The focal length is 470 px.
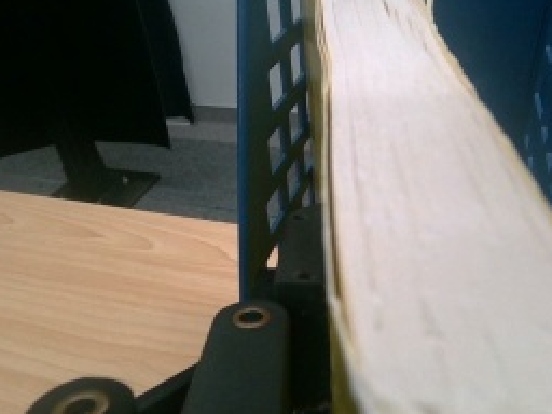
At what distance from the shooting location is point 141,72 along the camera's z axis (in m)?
1.341

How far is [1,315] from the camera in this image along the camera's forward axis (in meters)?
0.349

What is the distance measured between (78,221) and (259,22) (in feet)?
1.175

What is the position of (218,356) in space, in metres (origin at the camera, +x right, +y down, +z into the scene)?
(-0.008, 0.022, 0.070)

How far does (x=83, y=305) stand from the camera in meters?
0.348

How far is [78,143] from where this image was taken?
4.945 feet

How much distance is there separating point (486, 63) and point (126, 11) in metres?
1.237

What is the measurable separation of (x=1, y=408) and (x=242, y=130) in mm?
260

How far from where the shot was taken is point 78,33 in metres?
1.323

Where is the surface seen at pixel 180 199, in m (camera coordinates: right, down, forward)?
(-0.309, -0.024, 1.589)

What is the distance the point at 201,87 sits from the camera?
1912 millimetres

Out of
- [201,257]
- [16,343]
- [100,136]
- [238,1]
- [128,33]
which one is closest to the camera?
[238,1]

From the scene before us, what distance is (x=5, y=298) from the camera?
364mm

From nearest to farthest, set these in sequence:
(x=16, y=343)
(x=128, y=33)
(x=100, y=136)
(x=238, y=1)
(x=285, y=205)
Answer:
(x=238, y=1) → (x=285, y=205) → (x=16, y=343) → (x=128, y=33) → (x=100, y=136)

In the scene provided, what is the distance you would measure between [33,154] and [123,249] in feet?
5.859

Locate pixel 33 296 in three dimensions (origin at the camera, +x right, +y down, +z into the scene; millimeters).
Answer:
(-175, 66, 361)

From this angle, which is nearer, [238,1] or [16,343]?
[238,1]

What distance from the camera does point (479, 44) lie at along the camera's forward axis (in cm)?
18.2

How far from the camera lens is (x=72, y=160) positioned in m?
1.540

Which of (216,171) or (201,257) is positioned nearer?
(201,257)

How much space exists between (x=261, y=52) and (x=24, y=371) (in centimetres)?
27.5

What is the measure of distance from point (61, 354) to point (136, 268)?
0.267 ft
